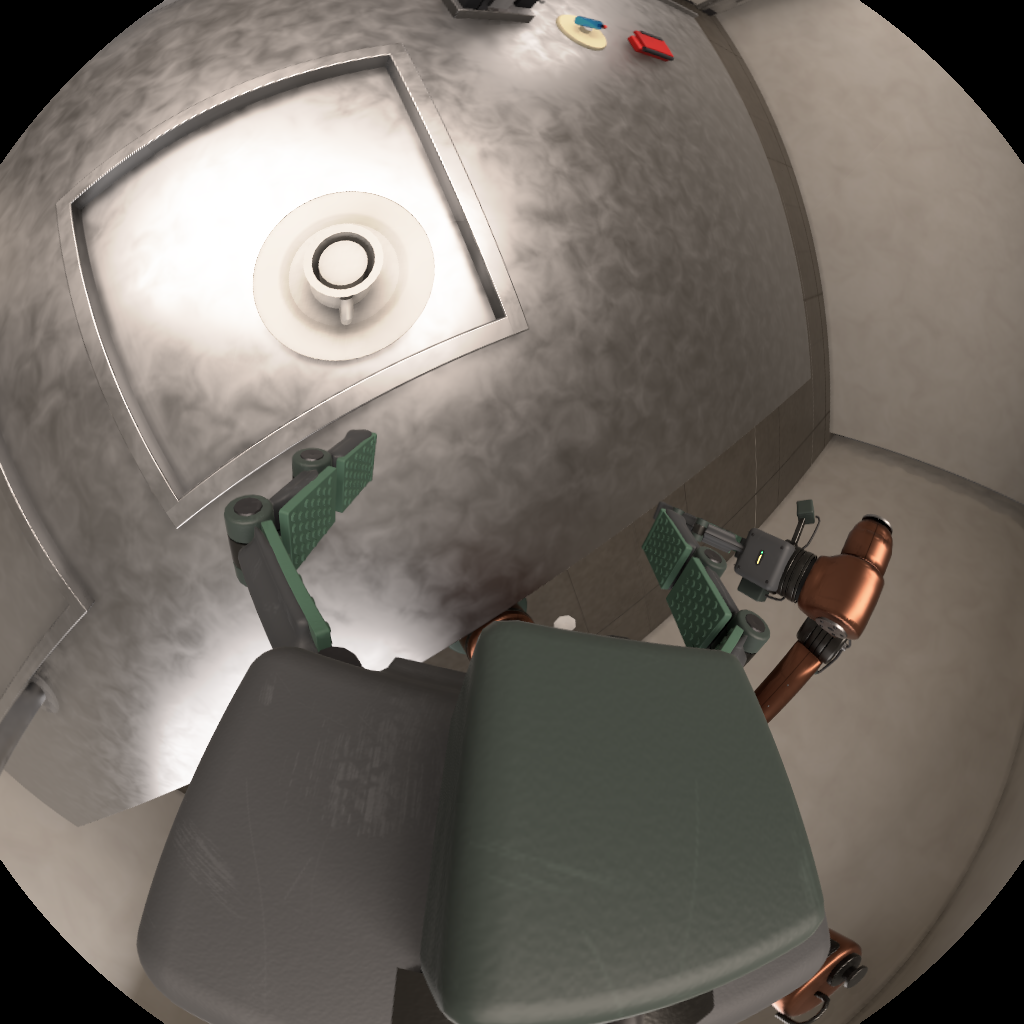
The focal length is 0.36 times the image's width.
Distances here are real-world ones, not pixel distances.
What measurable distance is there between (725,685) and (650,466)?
81.9 centimetres

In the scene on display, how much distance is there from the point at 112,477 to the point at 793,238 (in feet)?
15.013

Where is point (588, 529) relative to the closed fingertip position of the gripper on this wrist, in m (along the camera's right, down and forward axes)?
(0.156, 0.045, 0.591)

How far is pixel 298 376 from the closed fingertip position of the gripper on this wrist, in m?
0.434

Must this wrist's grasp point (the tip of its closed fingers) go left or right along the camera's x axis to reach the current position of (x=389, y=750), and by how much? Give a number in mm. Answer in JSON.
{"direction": "left", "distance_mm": 18}

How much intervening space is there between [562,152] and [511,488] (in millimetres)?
656

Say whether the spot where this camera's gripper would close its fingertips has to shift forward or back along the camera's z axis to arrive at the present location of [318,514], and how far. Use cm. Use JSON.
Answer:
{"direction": "back", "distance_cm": 5.6}

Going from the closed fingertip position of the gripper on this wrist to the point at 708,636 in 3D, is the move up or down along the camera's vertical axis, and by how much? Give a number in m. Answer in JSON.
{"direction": "down", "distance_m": 0.053}

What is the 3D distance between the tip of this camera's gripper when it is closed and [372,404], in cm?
41.0

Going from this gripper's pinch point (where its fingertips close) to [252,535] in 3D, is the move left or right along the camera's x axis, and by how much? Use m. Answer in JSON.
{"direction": "left", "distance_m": 0.076}

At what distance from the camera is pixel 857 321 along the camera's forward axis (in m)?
2.448

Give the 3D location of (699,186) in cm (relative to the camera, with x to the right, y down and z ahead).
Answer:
(46.9, -81.5, 59.4)

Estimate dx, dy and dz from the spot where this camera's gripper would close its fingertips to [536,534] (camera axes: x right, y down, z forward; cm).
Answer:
(4.3, 5.2, 53.3)

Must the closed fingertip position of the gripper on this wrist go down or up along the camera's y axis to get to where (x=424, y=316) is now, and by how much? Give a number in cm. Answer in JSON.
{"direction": "up", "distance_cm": 27.7}

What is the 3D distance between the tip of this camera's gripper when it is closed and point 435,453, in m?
0.419

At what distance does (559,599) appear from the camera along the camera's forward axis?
6.841 feet

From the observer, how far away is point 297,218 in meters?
0.335

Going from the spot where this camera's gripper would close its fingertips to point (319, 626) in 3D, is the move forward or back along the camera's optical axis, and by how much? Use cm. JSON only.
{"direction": "back", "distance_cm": 10.4}

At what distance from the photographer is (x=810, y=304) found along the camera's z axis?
2.545 metres

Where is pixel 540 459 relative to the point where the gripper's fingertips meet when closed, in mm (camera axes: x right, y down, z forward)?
(47, -84, 482)
